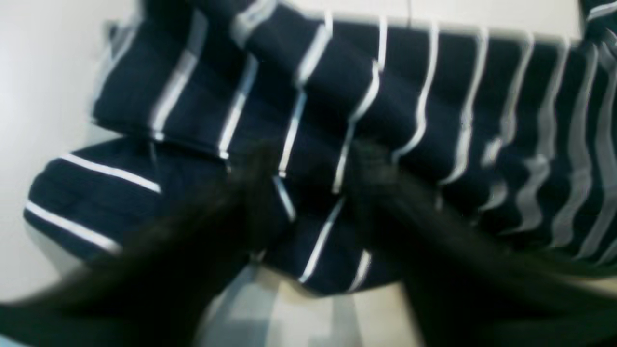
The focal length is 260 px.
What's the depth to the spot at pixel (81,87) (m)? 0.142 m
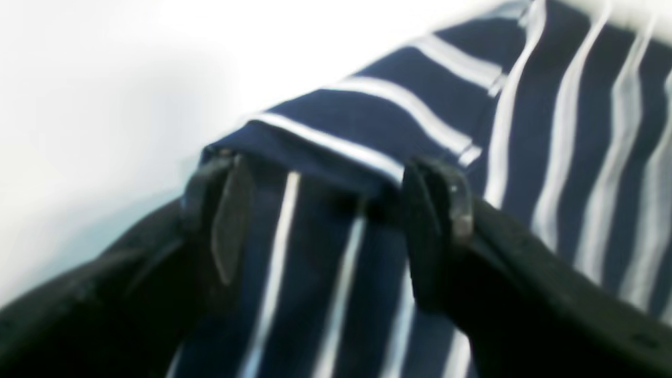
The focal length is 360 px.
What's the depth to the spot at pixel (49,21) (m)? 0.131 m
